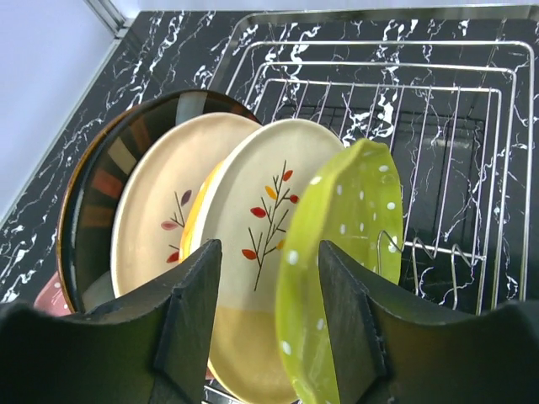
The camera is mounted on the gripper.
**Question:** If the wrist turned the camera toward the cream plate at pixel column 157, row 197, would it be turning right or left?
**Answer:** left

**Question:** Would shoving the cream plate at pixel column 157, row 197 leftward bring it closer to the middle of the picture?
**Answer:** no

